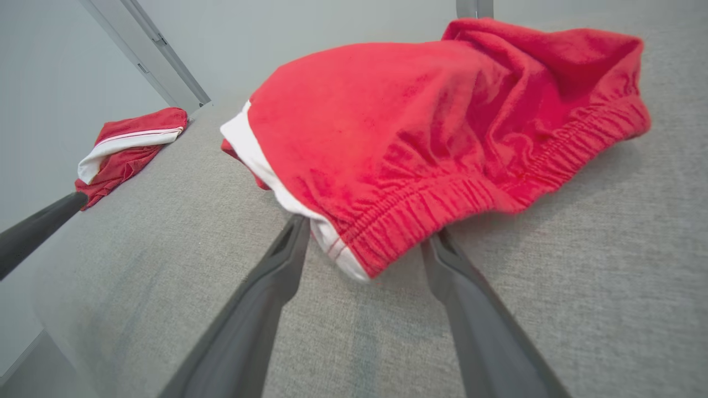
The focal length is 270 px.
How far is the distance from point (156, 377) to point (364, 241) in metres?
0.18

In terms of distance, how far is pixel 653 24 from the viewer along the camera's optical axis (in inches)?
8.14

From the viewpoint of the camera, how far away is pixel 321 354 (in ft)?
0.44

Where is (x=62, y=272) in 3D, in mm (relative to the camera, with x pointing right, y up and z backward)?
(-355, -92, -317)

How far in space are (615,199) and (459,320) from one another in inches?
4.48

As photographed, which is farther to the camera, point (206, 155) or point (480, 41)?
point (206, 155)

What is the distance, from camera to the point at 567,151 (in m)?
0.12

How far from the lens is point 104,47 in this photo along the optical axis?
32.77 inches

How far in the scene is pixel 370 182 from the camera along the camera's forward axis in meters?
0.11

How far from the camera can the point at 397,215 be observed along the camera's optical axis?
97mm

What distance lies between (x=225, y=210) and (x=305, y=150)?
0.15 m

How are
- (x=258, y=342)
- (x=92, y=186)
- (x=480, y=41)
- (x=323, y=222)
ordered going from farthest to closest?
(x=92, y=186)
(x=480, y=41)
(x=323, y=222)
(x=258, y=342)

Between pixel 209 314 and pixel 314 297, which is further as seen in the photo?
pixel 209 314

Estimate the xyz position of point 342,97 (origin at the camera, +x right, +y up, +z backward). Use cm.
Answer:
(-0.6, 5.0, -13.6)

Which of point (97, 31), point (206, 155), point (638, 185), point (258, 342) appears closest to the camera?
point (258, 342)

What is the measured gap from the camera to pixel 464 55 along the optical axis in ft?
0.47

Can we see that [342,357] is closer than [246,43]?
Yes

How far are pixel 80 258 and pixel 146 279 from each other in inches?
6.59

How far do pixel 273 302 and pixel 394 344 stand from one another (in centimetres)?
7.4

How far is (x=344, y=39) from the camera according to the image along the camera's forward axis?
0.69 metres

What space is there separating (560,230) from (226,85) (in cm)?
112.7

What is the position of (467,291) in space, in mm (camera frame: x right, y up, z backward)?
(30, -25, -72)

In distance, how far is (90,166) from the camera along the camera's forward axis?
394mm
